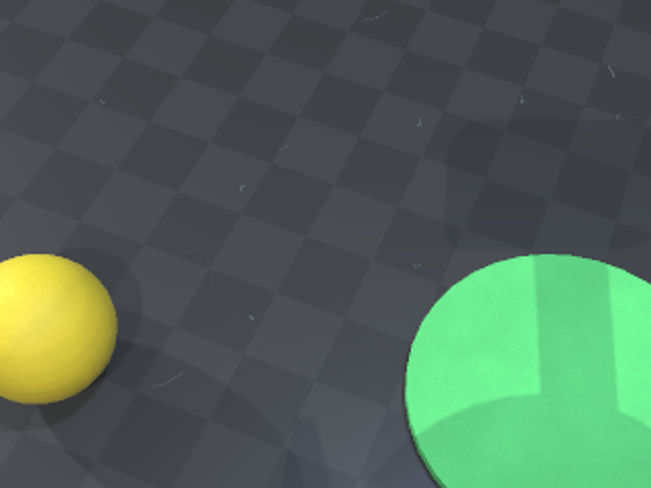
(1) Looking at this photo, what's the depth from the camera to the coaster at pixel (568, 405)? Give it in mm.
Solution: 263
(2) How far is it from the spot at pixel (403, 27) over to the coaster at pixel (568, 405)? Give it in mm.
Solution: 158
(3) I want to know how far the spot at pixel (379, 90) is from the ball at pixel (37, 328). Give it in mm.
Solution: 150
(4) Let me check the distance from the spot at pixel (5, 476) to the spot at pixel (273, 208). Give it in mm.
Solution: 111
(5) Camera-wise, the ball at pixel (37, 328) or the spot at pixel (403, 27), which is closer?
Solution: ball at pixel (37, 328)
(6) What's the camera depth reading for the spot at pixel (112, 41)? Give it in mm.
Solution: 348
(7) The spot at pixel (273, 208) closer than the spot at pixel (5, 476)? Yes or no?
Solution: No
